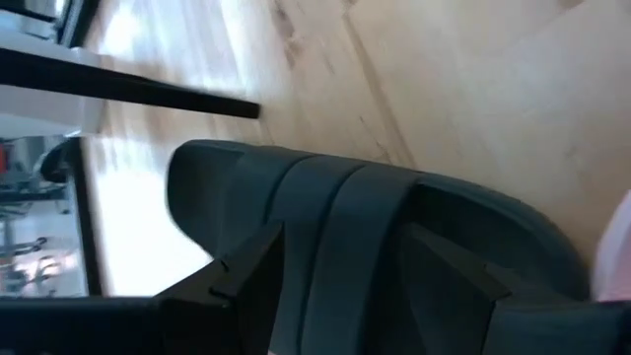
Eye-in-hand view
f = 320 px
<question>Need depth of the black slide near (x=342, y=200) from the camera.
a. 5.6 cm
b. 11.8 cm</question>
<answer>b</answer>
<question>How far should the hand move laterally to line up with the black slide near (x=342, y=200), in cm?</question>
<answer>left by 0.1 cm</answer>
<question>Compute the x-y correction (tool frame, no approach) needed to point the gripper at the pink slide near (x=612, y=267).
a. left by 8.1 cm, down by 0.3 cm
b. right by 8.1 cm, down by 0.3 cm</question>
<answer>b</answer>
